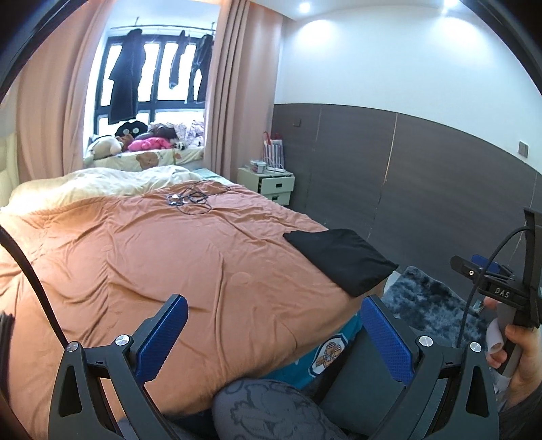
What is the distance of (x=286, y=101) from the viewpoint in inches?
69.94

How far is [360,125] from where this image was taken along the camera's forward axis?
1304 mm

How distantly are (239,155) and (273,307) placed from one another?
1688 millimetres

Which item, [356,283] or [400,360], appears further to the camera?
[356,283]

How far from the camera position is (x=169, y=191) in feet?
3.391

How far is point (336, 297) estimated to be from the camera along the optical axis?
517 millimetres

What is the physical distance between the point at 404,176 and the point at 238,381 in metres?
1.439

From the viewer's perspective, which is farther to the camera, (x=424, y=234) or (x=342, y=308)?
(x=424, y=234)

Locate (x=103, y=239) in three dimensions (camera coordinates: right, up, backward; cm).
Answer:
(-65.7, -2.0, -61.9)

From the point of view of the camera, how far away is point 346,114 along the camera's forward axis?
1.367 m

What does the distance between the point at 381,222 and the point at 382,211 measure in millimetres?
78

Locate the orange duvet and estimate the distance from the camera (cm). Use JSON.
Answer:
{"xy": [162, 257], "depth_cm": 58.8}

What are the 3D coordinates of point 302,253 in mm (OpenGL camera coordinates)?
(101, -63, -685)

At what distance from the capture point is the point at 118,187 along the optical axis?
950mm

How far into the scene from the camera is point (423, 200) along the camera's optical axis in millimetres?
1098

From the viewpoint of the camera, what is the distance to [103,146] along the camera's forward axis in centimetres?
115.5

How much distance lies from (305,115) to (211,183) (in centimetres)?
112.2

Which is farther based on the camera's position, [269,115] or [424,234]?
[269,115]
